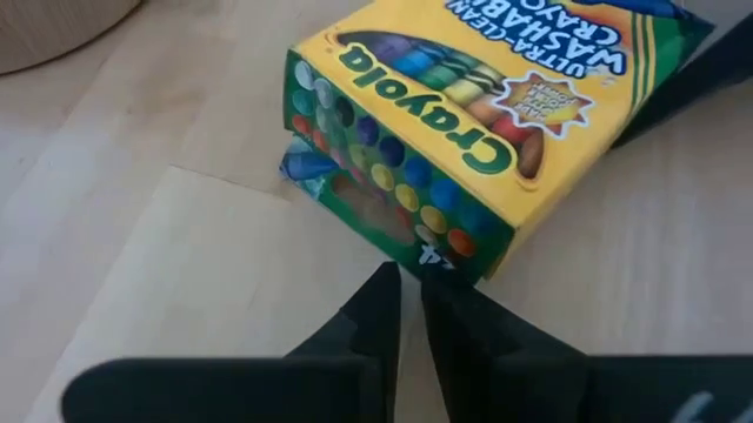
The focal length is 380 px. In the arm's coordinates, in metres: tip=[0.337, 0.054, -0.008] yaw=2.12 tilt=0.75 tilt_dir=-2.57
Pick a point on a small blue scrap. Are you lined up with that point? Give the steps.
Small blue scrap: pixel (308, 173)
Where the gripper would land if it went straight down: (414, 281)
Offset right in the picture ≈ -0.031 m
Offset up in the picture ≈ 0.030 m
Picture right, in the arm's axes = (cos(yaw), sin(yaw)) = (cos(2.12), sin(2.12)) = (-0.522, 0.853)
Picture up, in the arm's axes = (-sin(yaw), cos(yaw)) = (-0.853, -0.522)
Move = offset right * picture right + offset up * picture up = -0.031 * (-0.522, 0.853) + 0.030 * (-0.853, -0.522) = (-0.009, -0.042) m
Goal = tip + move = (0.337, 0.054) + (-0.009, -0.042) = (0.328, 0.012) m
Length of the move = sqrt((-0.009)^2 + (-0.042)^2) = 0.043 m
Lined up (within 0.02 m)? 0.043 >= 0.02, so no
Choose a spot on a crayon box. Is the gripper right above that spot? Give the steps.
Crayon box: pixel (472, 118)
Where the gripper would land if it went straight down: (414, 281)
Offset right in the picture ≈ 0.010 m
Offset up in the picture ≈ 0.026 m
Picture right, in the arm's axes = (cos(yaw), sin(yaw)) = (cos(2.12), sin(2.12)) = (-0.522, 0.853)
Picture up, in the arm's axes = (-sin(yaw), cos(yaw)) = (-0.853, -0.522)
Move = offset right * picture right + offset up * picture up = 0.010 * (-0.522, 0.853) + 0.026 * (-0.853, -0.522) = (-0.027, -0.005) m
Goal = tip + move = (0.337, 0.054) + (-0.027, -0.005) = (0.310, 0.049) m
Length of the move = sqrt((-0.027)^2 + (-0.005)^2) = 0.027 m
Lined up (within 0.02 m)? 0.027 >= 0.02, so no
